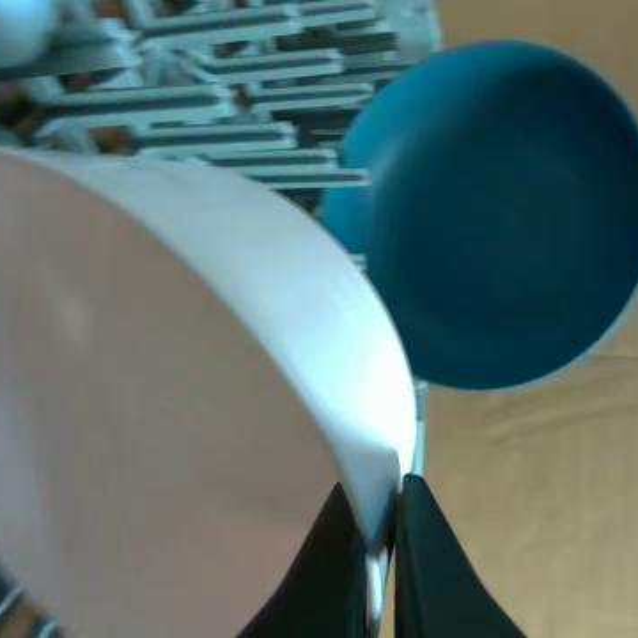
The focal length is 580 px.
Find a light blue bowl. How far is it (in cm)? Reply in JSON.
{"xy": [500, 222], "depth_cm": 37.1}
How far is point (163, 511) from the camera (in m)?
0.149
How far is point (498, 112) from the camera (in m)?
0.351
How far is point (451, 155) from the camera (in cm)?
37.4
